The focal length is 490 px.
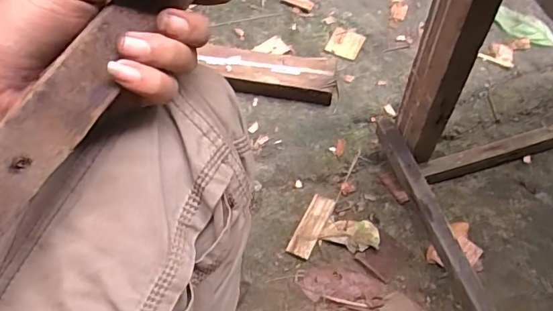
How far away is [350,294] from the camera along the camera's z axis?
0.664 meters

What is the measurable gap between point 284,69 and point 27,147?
63.5cm

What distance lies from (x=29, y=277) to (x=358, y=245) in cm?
51.1

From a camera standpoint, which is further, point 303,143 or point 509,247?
point 303,143

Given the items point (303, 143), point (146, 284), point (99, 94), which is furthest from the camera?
point (303, 143)

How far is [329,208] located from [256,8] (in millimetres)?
431

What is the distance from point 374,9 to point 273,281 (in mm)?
568

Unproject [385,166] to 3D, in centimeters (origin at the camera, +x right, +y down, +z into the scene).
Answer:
(17.2, 1.7, 77.5)

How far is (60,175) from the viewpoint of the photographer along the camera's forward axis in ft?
0.859

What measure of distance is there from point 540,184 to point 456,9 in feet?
1.330

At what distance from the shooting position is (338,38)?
0.898 metres

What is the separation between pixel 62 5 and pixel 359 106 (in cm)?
65.5

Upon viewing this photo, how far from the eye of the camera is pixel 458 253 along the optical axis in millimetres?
625

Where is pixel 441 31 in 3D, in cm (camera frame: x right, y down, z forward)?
(17.7, -13.3, 52.6)

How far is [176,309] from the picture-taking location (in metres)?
0.275

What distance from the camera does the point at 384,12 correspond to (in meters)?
0.950

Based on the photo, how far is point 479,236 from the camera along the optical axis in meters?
0.718

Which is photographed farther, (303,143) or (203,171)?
(303,143)

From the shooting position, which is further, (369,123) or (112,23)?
(369,123)

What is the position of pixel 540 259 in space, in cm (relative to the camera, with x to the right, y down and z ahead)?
(37.6, 14.9, 70.0)

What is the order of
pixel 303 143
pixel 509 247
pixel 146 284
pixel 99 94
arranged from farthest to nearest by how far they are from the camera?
pixel 303 143 > pixel 509 247 > pixel 146 284 > pixel 99 94

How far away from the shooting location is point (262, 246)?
0.707 m

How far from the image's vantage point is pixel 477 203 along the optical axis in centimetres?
74.3
